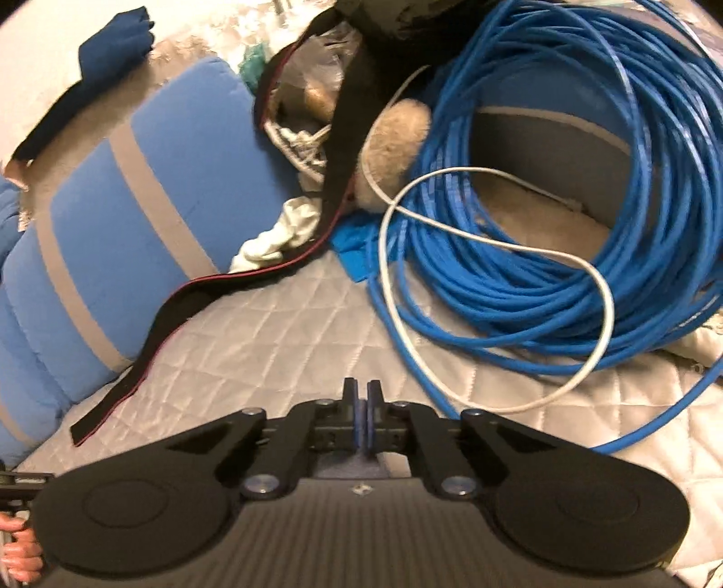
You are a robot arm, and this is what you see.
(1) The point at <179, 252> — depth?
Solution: The camera is 41.0 centimetres from the point at <179, 252>.
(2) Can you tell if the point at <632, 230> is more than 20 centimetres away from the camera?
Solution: no
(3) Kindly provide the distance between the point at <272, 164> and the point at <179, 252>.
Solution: I get 17.4 centimetres.
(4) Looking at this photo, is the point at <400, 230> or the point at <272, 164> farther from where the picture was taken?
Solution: I think the point at <272, 164>.
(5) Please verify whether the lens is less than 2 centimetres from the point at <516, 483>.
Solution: no
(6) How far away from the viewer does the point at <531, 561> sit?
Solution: Its depth is about 3.4 centimetres.
